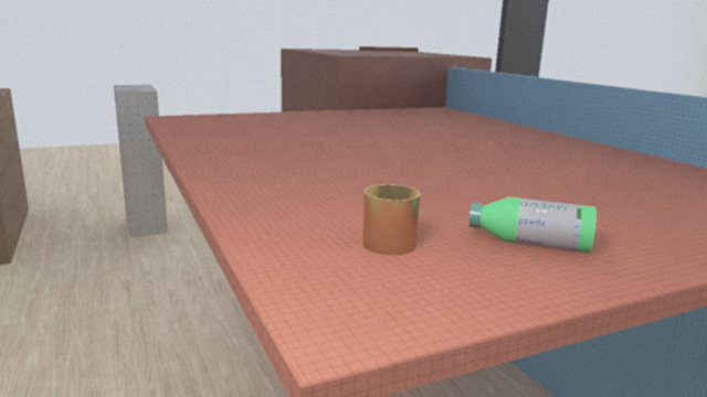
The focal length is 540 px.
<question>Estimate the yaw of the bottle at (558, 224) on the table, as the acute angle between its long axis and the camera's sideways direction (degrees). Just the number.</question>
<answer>18</answer>
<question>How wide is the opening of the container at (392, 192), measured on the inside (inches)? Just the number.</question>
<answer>2.4</answer>
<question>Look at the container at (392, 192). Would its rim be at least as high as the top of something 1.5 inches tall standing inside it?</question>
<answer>yes</answer>
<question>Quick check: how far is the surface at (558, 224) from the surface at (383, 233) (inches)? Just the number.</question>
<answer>7.8</answer>
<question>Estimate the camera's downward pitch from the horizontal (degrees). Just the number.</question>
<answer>17</answer>
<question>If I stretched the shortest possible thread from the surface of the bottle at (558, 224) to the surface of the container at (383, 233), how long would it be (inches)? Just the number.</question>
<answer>2.7</answer>
